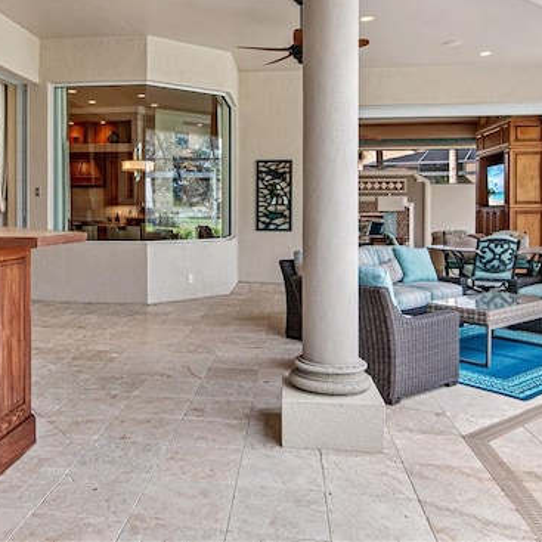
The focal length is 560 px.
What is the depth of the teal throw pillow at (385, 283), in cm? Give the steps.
Edge pixels: (360, 266), (400, 310)
True size ≈ 40.1 cm
Size in pixels = √((400 - 360)² + (310 - 266)²) = 59 px
Distance from the camera = focal length × true size / size in pixels = 560 × 40.1 / 59 = 380.6 cm
